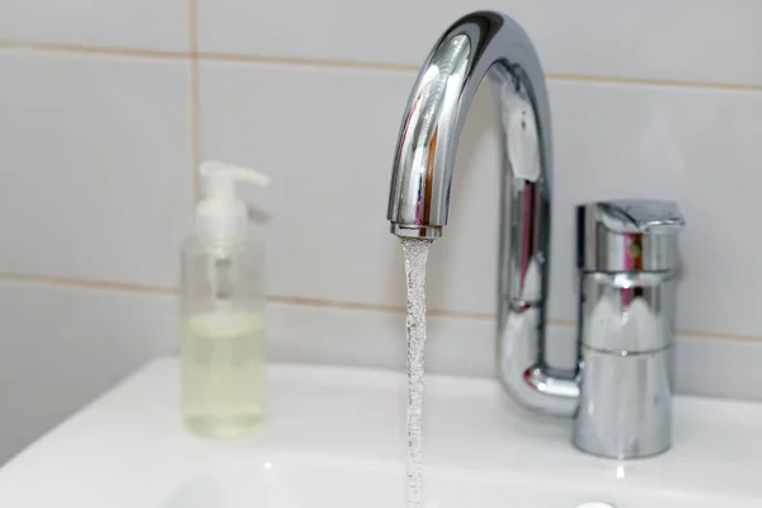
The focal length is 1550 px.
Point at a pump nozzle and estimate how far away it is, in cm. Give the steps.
Location: (224, 201)
Opposite edges: (215, 241), (233, 165)
Apparent size = sqrt((233 - 215)^2 + (241 - 165)^2) = 78 px
Real size ≈ 4.3 cm
Distance = focal length * real size / apparent size = 1550 * 4.3 / 78 = 85.4 cm
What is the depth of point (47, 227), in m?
0.972
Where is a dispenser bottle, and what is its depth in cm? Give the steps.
Location: (221, 311)
Opposite edges: (221, 436), (224, 164)
Apparent size = sqrt((224 - 221)^2 + (436 - 164)^2) = 272 px
Real size ≈ 15.4 cm
Distance = focal length * real size / apparent size = 1550 * 15.4 / 272 = 87.8 cm
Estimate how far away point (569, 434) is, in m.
0.881
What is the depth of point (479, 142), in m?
0.902
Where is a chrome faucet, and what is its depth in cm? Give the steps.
Location: (605, 244)
Opposite edges: (437, 42), (654, 454)
Apparent size = sqrt((654 - 437)^2 + (454 - 42)^2) = 466 px
Real size ≈ 24.8 cm
Distance = focal length * real size / apparent size = 1550 * 24.8 / 466 = 82.5 cm
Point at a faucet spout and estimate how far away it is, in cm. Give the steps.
Location: (517, 187)
Opposite edges: (456, 23), (536, 408)
Apparent size = sqrt((536 - 456)^2 + (408 - 23)^2) = 393 px
Real size ≈ 20.5 cm
Distance = focal length * real size / apparent size = 1550 * 20.5 / 393 = 80.9 cm
